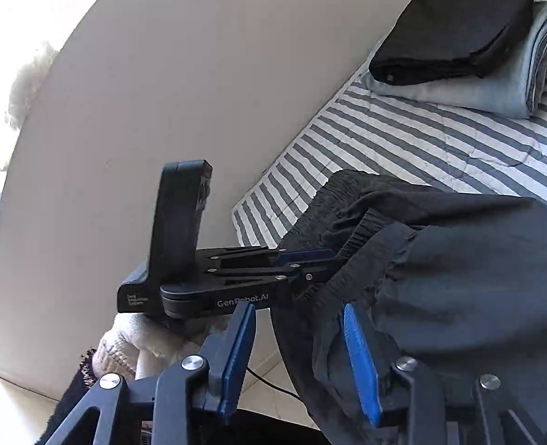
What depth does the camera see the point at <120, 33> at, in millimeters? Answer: 317 millimeters
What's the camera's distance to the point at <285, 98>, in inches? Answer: 18 inches
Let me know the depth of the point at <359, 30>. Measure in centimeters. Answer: 42 centimeters
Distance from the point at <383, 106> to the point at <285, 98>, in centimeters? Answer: 18 centimeters
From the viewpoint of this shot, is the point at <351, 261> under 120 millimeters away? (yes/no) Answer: no
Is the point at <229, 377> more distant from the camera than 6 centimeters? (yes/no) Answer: yes
